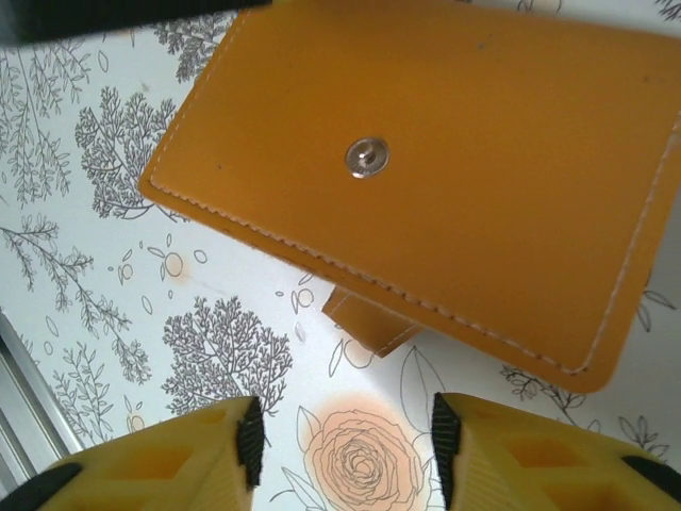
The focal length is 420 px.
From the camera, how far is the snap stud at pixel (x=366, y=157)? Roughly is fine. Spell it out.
three inches

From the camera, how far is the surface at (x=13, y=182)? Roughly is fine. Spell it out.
eight inches

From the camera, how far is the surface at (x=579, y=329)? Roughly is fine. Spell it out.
three inches

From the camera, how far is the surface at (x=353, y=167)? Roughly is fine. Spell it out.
three inches

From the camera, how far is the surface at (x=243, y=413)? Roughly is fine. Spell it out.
three inches

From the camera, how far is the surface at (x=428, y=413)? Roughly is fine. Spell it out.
five inches

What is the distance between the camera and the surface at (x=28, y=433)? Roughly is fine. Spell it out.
eight inches

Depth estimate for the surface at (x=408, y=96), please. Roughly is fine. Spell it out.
three inches

